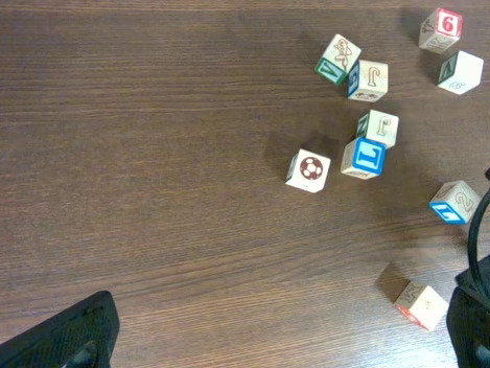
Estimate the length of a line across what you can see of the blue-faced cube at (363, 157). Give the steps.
Physical size ≈ 3.5 cm
Endpoints: (359, 176), (368, 140)
Size in the image = sqrt((368 - 359)^2 + (176 - 140)^2) = 37 px
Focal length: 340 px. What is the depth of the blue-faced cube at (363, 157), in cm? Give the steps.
Distance from the camera = focal length * physical size / size in the image = 340 * 3.5 / 37 = 32.2 cm
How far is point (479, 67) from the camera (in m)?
0.359
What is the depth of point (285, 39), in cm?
35.2
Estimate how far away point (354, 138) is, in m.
0.352
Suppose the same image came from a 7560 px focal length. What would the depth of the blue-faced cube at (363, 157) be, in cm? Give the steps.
Distance from the camera = focal length * physical size / size in the image = 7560 * 3.5 / 37 = 715.1 cm
